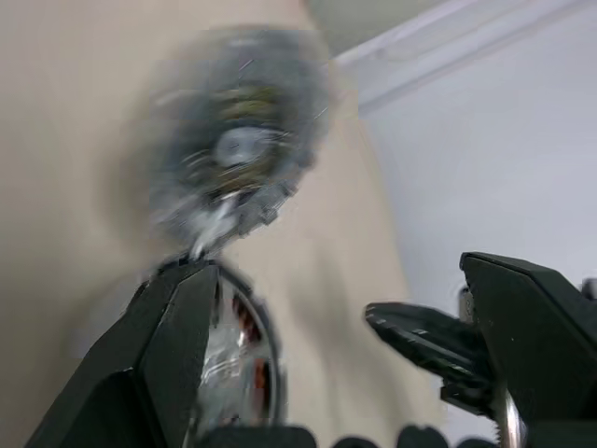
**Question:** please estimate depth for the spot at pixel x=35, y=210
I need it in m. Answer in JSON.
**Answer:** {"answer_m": 0.122}

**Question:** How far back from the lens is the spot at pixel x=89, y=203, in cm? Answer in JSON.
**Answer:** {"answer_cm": 14.0}

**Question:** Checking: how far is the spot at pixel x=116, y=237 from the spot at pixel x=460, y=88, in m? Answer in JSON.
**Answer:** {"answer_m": 0.898}

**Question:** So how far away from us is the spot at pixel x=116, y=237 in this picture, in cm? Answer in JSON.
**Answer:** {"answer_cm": 14.5}

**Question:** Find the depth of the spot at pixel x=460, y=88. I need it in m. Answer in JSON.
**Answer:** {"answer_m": 0.852}

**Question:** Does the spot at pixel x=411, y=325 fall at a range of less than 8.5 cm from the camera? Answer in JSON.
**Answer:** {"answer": false}

